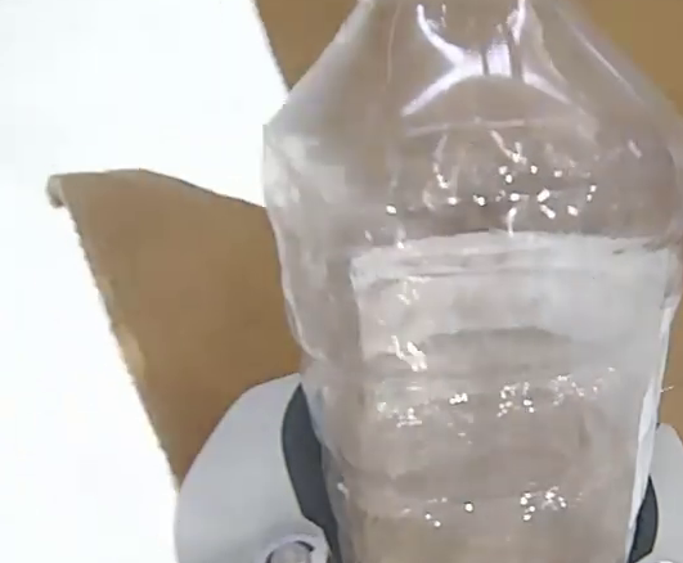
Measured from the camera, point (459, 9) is 8.2 cm away.
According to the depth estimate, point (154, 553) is 38.7 cm from the camera.
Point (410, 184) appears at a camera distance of 7.6 cm.
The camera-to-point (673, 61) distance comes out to 21.6 cm.
